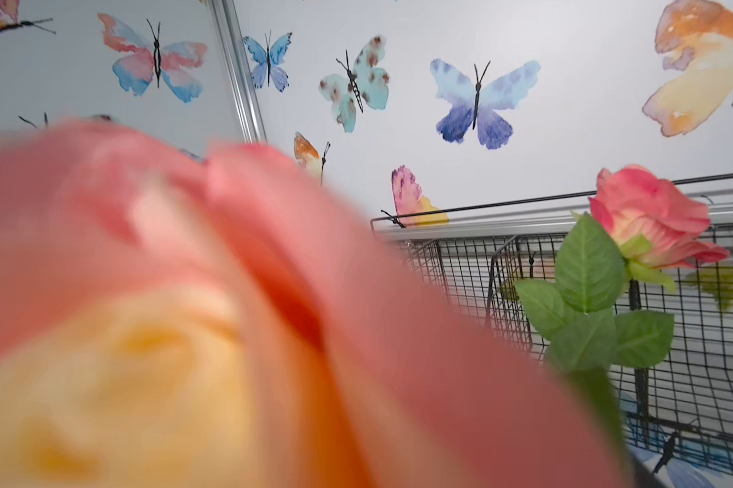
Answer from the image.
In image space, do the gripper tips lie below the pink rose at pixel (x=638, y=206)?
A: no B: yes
B
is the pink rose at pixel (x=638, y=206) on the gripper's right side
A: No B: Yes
B
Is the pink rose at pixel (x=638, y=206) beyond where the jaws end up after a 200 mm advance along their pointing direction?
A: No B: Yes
A
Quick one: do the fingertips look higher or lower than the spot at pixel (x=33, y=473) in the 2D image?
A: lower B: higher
B
